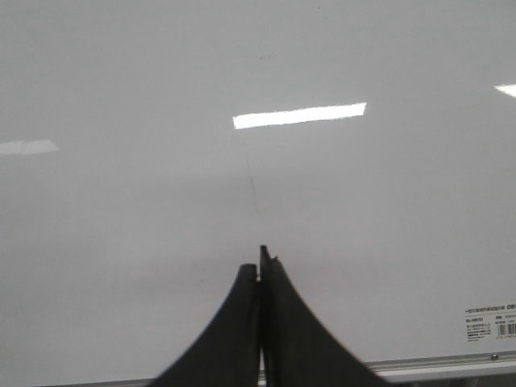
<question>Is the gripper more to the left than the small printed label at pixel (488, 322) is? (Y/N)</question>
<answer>Y.</answer>
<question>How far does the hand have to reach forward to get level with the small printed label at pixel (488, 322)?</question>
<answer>16.9 cm.</answer>
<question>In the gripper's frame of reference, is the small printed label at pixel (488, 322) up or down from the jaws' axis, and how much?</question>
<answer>Down 14.9 cm.</answer>
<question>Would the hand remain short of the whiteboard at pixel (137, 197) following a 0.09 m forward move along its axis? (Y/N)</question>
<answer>Y.</answer>
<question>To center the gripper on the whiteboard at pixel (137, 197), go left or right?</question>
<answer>Left.</answer>
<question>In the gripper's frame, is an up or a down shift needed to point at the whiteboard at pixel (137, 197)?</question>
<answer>Down.</answer>
